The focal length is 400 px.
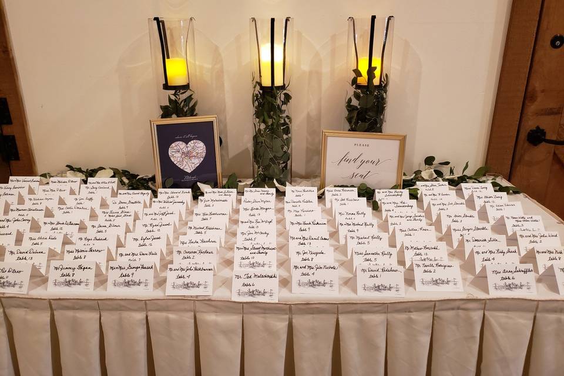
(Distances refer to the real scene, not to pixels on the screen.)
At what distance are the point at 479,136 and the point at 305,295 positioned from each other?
3.28 ft

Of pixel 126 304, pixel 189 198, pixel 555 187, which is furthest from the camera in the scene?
pixel 555 187

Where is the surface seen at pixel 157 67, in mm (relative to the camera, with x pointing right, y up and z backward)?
(-417, 401, -1324)

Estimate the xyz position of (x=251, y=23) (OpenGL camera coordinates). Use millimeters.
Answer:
(-99, 527, -1273)

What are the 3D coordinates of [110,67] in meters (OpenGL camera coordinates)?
(-0.60, 0.42, -1.38)

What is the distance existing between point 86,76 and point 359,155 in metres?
0.99

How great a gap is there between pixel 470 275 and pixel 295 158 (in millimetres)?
752

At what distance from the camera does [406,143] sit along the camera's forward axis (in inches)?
58.4

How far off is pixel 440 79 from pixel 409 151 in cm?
28

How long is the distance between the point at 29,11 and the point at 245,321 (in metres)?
1.24

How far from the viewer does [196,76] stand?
1.36 meters

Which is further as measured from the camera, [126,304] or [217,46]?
[217,46]

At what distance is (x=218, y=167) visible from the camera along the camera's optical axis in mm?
1370

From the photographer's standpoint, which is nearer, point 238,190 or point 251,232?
point 251,232

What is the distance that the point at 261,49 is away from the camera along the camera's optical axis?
49.9 inches

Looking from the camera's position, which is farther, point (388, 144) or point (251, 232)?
point (388, 144)

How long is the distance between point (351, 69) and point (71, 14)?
95 centimetres

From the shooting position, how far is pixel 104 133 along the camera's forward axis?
1.46 metres

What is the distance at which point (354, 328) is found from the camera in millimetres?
914

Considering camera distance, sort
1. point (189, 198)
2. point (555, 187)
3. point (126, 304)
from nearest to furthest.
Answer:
point (126, 304) < point (189, 198) < point (555, 187)

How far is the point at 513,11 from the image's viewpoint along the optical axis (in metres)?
1.29

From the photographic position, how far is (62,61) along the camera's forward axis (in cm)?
138

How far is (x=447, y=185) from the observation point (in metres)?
1.28
